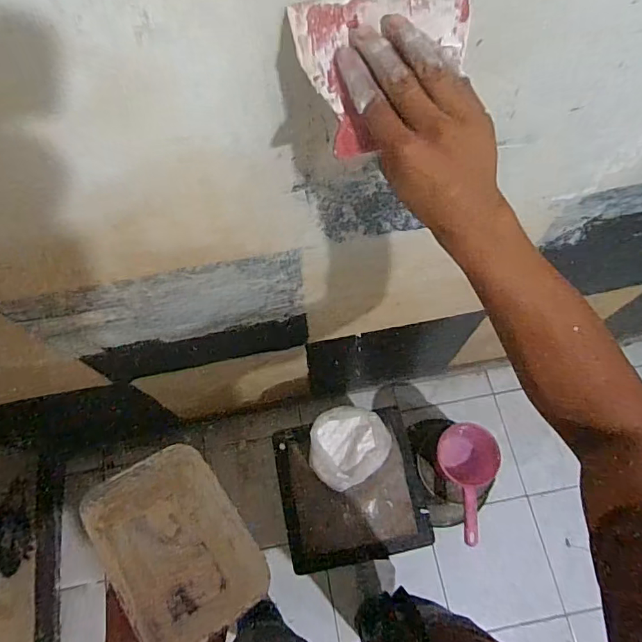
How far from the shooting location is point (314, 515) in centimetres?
99.2

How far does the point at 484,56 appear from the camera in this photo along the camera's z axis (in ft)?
1.34

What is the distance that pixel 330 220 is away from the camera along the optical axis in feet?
1.95

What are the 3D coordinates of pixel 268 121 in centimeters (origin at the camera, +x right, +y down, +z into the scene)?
(-4.7, -17.8, 43.1)

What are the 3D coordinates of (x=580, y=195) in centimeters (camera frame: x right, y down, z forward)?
(35.2, -17.1, 65.6)

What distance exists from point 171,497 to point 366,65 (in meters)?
0.43

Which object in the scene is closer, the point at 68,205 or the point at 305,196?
the point at 68,205

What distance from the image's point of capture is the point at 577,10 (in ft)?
1.31

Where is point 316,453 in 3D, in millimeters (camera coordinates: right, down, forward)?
(-8, 267, 969)

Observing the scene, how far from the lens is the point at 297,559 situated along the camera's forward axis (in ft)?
3.27

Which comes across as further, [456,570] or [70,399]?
[456,570]

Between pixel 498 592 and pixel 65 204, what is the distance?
4.326 feet

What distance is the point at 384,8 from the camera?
33.9 cm

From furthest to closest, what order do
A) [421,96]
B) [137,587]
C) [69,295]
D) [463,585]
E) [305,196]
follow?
[463,585]
[69,295]
[305,196]
[137,587]
[421,96]

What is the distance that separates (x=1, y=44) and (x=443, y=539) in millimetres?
1372

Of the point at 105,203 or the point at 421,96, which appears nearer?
the point at 421,96

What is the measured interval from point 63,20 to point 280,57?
0.15m

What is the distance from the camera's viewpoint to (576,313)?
1.252 ft

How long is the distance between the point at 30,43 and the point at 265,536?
1212 mm

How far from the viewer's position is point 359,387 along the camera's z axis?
1449 mm

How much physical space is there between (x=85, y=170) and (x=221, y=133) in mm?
127

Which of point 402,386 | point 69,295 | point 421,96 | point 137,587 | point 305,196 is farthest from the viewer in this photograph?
point 402,386

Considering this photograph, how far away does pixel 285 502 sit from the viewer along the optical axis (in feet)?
3.39
